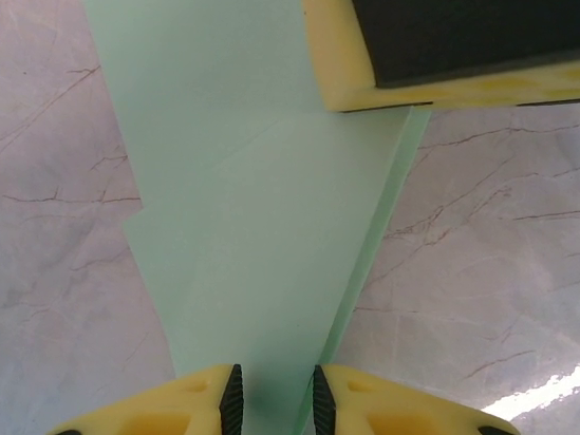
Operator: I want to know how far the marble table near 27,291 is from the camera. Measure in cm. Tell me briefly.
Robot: The distance between the lens and the marble table near 27,291 is 12 centimeters.
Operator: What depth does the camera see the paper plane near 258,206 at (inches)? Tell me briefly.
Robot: The depth of the paper plane near 258,206 is 5 inches.
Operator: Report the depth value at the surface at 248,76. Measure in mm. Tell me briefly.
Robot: In camera coordinates, the surface at 248,76 has a depth of 120 millimeters.
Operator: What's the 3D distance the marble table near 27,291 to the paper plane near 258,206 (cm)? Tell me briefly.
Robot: distance from the marble table near 27,291 to the paper plane near 258,206 is roughly 7 centimeters
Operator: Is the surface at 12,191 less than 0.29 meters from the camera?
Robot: Yep
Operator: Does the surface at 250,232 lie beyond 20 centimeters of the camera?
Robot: Nope
